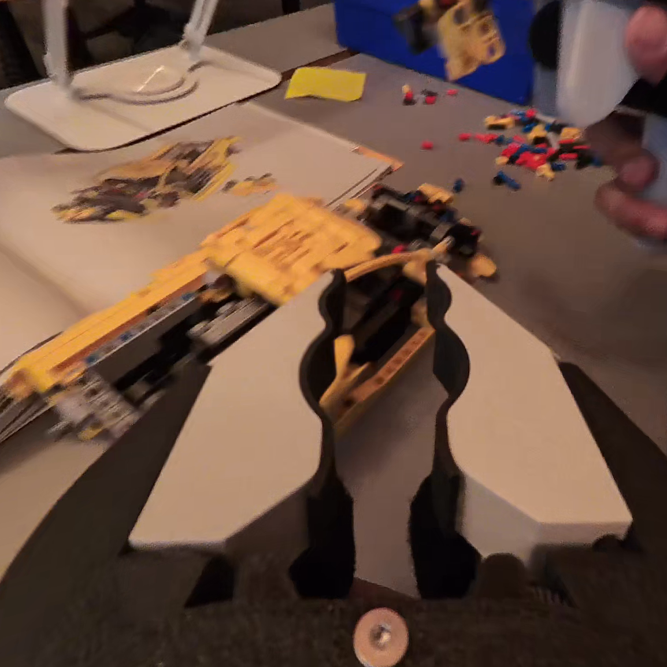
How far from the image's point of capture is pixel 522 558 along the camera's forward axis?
0.063 m

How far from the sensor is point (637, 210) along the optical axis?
196mm

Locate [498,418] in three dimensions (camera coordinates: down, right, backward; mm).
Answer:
(15, 30, -79)

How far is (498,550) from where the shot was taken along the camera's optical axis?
0.222 feet

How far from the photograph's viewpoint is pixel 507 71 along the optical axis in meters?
0.447

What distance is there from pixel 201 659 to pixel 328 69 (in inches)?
23.28

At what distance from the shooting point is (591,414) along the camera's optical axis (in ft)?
0.256

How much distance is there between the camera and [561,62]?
0.165 metres

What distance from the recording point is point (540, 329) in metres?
0.265

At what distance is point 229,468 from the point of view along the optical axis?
76 mm

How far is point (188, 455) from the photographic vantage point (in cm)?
7.9

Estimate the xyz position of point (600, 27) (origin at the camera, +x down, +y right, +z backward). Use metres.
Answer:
(-0.111, 0.098, -0.153)

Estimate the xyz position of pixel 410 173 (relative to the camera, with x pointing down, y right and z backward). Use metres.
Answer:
(-0.136, 0.067, -0.382)
